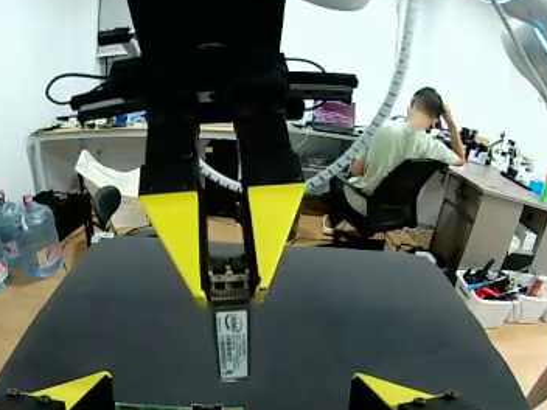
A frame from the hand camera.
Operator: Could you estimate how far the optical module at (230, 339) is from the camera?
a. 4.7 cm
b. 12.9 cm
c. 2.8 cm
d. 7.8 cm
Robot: b.
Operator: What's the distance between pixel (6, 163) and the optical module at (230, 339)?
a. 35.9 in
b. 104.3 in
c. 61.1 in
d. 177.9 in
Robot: b.
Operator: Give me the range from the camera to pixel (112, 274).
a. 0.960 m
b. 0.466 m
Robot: b.
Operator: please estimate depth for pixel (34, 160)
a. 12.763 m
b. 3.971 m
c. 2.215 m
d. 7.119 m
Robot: c.
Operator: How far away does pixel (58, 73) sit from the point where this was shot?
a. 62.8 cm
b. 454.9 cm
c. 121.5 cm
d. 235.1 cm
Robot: d.
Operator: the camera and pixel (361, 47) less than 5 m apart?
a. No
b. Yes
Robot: b.
